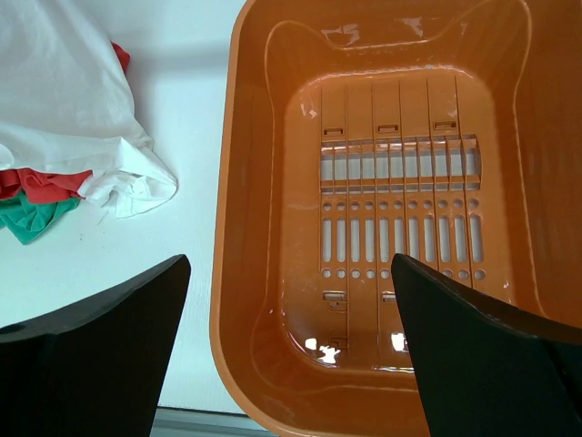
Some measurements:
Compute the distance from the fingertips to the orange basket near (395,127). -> 32.3 cm.
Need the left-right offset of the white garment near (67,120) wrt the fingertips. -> Left: 24.0 cm.
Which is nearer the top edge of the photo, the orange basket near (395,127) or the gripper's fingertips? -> The orange basket near (395,127).
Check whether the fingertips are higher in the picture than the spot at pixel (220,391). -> Yes.
